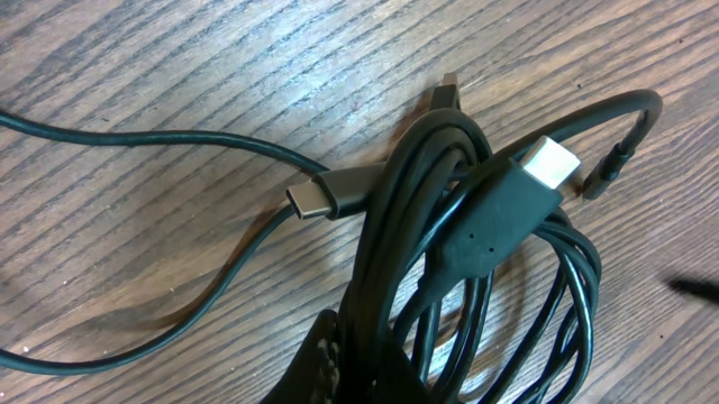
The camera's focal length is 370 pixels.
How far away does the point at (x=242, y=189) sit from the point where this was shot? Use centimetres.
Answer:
~14.2 cm
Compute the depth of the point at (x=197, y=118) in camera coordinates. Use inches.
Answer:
~5.3 in
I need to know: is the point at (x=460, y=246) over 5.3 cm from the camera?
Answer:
yes
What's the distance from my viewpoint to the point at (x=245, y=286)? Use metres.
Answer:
~0.148 m
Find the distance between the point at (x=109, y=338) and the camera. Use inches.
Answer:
~5.5 in
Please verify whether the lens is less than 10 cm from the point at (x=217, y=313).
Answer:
no
